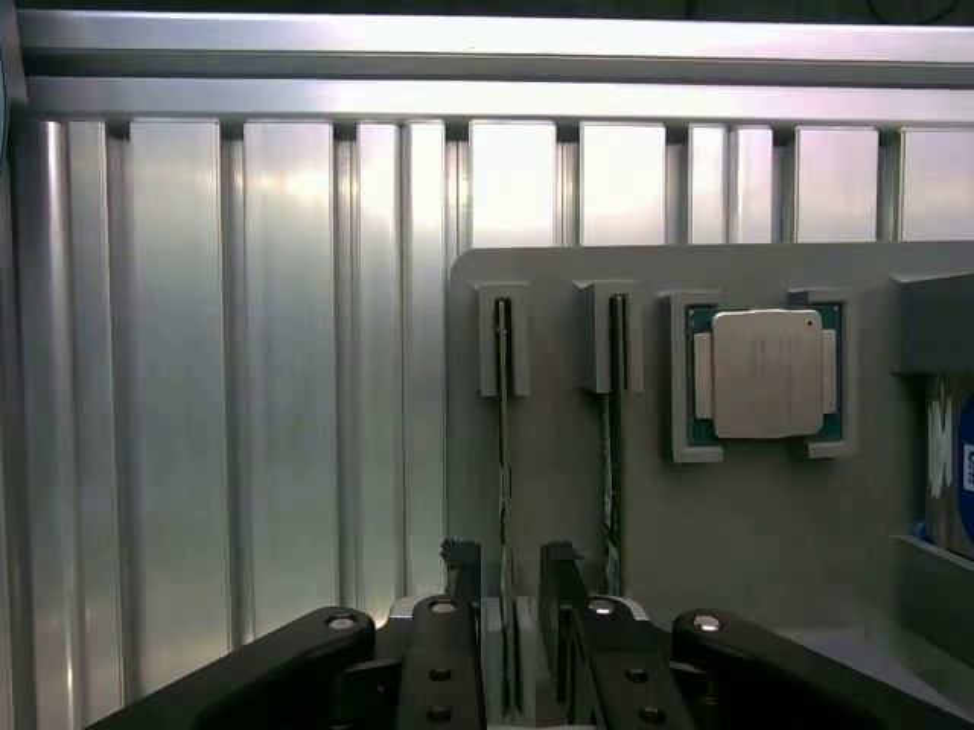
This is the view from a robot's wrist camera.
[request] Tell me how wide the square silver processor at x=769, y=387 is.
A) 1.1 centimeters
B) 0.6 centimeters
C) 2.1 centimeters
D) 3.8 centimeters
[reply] D)
